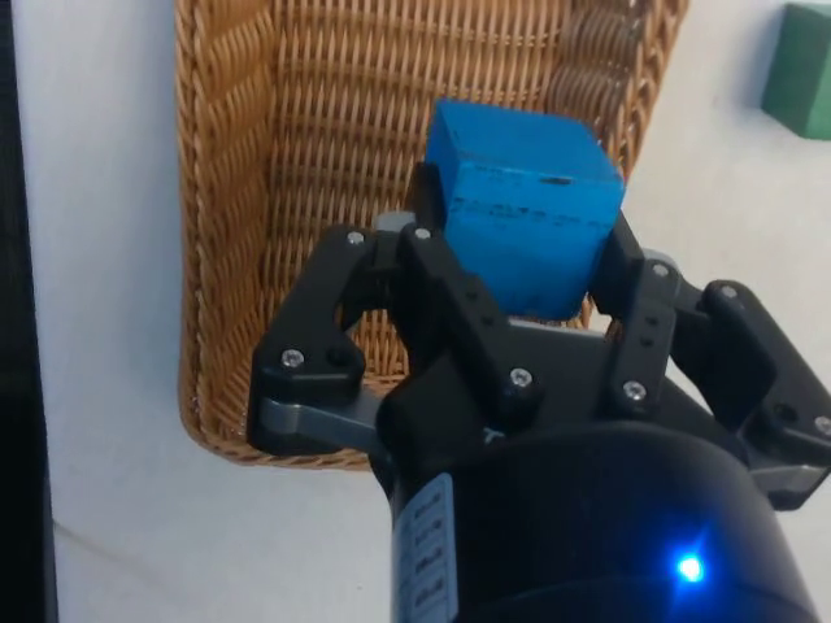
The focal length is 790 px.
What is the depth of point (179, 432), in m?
0.482
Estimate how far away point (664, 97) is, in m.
0.383
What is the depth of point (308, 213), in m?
0.395
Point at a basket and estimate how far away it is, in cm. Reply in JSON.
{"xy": [307, 96], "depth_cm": 36.8}
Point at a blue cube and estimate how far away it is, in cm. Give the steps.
Pixel: (533, 188)
Edges: (446, 202), (612, 227)
Apparent size = sqrt((612 - 446)^2 + (227 - 202)^2) = 168 px
True size: about 4.3 cm
Distance from the camera = focal length * true size / apparent size = 790 * 4.3 / 168 = 20.2 cm
